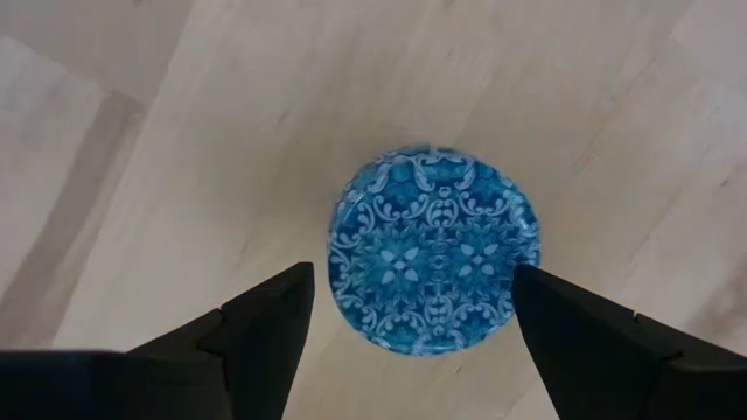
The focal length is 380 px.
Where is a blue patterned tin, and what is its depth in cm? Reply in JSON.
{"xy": [433, 250], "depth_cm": 10.6}
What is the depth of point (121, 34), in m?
0.11
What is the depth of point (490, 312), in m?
0.11
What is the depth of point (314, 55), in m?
0.12
